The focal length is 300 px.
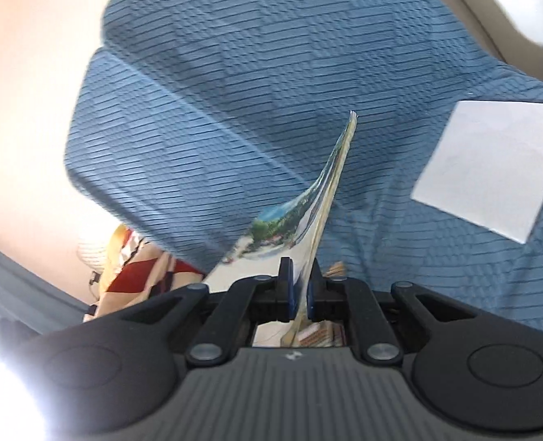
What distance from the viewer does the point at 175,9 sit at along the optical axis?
315 mm

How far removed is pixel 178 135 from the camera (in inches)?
17.82

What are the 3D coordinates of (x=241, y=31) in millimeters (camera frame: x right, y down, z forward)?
(-43, -239, 332)

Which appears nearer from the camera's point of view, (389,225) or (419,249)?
(419,249)

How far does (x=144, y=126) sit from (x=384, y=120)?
1.226ft

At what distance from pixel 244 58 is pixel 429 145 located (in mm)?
276

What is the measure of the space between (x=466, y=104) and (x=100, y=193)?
681 millimetres

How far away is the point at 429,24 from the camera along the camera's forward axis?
0.293 metres

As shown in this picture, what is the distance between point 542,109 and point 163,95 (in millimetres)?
500

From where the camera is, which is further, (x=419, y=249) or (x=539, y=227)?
(x=419, y=249)

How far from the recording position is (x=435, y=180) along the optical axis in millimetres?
333

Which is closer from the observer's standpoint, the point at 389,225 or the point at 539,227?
the point at 539,227

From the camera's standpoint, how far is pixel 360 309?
0.075 m

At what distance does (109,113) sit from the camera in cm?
44.6

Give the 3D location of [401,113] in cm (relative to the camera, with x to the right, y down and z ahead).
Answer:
(18.2, -15.0, 37.9)

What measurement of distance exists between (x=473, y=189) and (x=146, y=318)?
328 millimetres

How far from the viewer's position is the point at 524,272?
0.191 m

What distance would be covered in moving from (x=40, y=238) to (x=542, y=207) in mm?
2892

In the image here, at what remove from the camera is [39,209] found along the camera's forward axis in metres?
1.858

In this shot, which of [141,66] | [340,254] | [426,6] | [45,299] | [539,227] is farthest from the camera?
[45,299]

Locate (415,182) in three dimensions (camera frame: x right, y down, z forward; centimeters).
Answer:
(18.9, -4.9, 36.5)

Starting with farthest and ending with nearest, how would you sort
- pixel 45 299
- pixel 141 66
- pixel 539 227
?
pixel 45 299 > pixel 141 66 > pixel 539 227

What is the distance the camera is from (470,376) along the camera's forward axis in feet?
0.146
